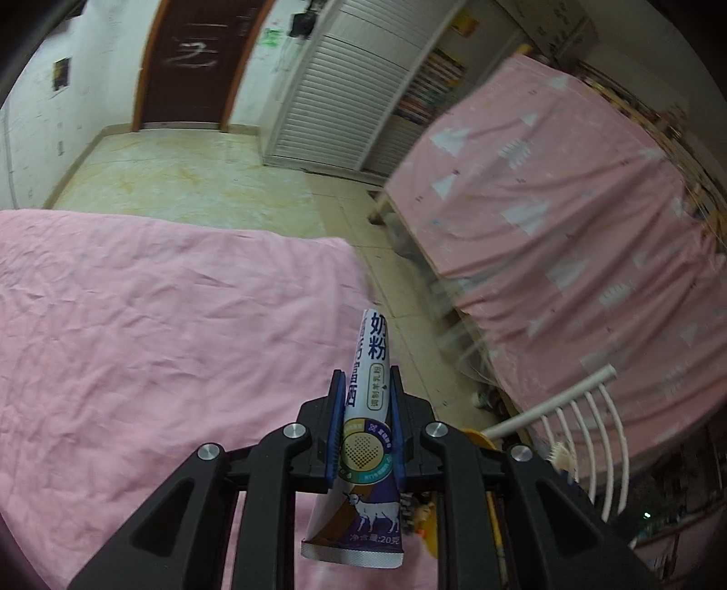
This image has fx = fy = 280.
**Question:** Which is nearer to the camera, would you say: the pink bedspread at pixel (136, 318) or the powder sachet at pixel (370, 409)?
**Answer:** The powder sachet

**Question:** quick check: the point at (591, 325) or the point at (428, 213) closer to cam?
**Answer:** The point at (591, 325)

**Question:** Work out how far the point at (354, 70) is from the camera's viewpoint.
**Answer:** 1.308 m

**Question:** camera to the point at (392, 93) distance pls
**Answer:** 1.533 m

